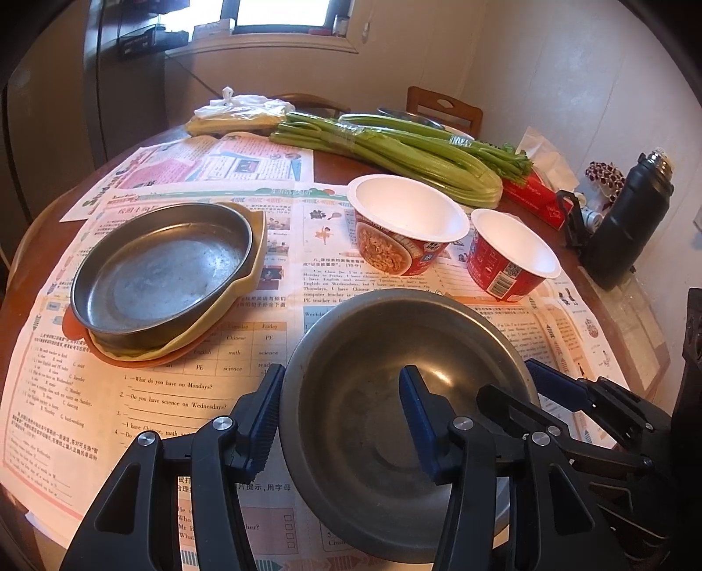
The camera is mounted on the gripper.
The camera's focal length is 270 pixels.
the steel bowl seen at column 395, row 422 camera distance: 15cm
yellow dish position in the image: column 257, row 259
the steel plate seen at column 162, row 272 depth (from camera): 16cm
